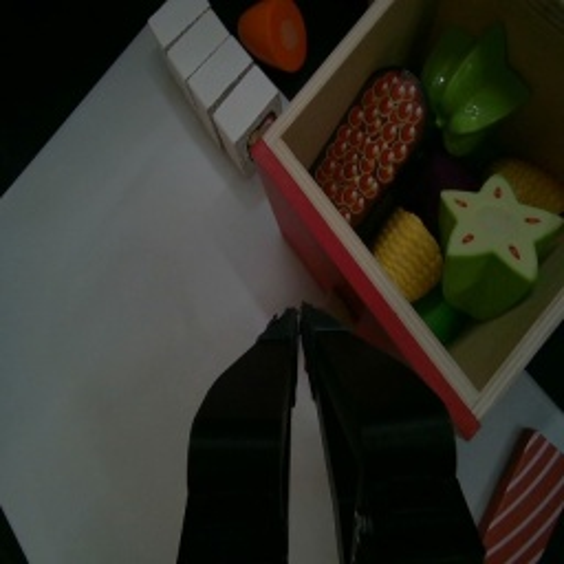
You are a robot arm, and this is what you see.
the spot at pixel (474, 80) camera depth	17 cm
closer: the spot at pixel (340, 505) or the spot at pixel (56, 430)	The spot at pixel (340, 505)
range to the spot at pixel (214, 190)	25 cm
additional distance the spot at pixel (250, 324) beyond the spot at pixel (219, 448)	16 cm
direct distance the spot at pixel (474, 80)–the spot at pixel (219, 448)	18 cm
